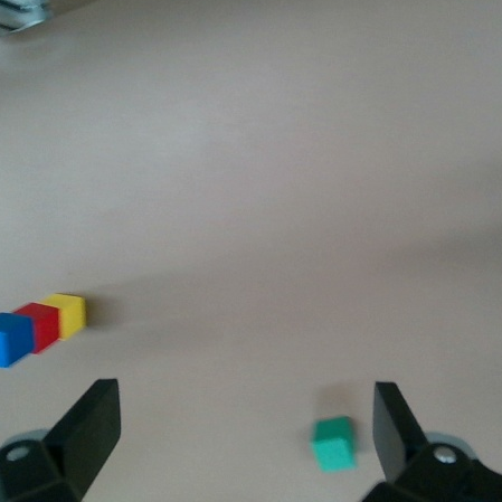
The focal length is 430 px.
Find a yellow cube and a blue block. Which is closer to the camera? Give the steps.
Yellow cube: at (72, 306), depth ≈ 62.8 cm
Blue block: at (0, 340), depth ≈ 51.3 cm
Depths: 51.3 < 62.8
Answer: blue block
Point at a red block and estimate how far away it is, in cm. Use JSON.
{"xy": [45, 316], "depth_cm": 57.6}
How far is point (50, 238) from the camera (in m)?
0.64
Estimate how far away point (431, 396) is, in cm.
59.1
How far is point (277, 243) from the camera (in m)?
0.58
